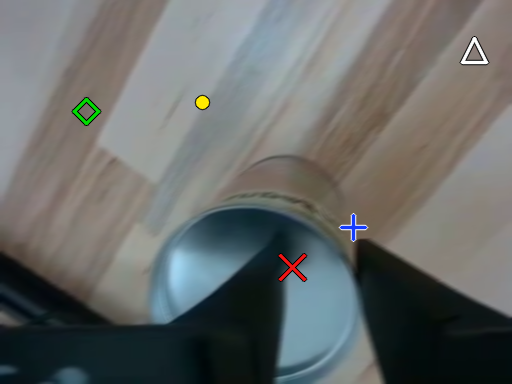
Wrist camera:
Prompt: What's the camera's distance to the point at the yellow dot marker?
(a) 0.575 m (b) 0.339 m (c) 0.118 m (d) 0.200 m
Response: (d)

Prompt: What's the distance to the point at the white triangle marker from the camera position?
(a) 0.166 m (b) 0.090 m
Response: (a)

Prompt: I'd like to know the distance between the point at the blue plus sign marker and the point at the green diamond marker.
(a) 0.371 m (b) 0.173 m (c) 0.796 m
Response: (b)

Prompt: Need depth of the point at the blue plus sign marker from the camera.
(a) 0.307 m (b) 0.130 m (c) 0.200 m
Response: (c)

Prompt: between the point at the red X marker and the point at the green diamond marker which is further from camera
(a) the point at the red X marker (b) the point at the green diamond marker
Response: (b)

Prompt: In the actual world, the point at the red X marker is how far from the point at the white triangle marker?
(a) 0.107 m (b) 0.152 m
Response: (b)

